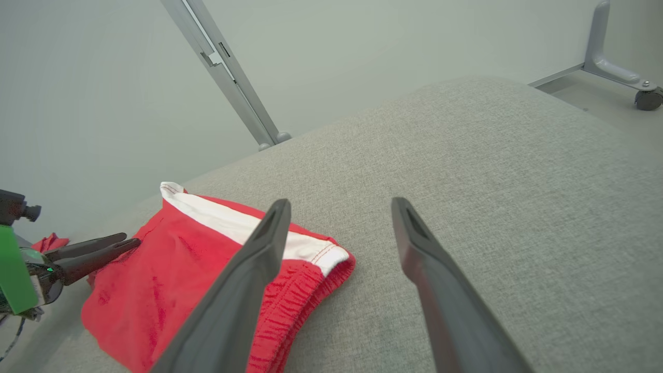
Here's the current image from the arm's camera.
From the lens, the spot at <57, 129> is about 62.0 centimetres away.
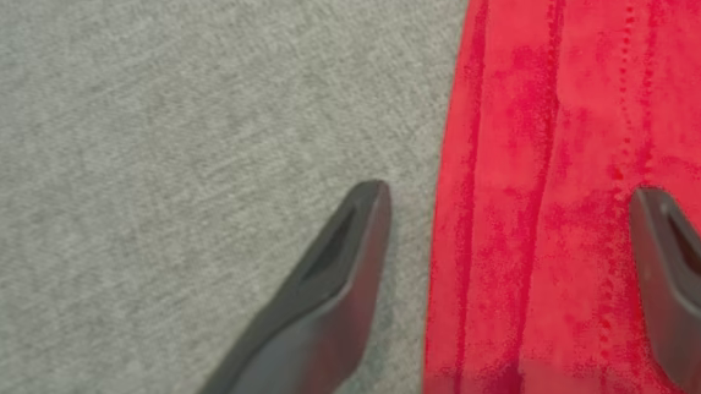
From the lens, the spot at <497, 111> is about 11.2 centimetres away.
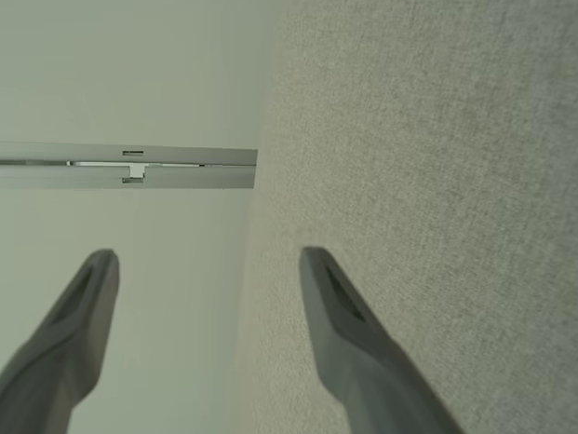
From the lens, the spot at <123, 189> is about 73.0 centimetres away.
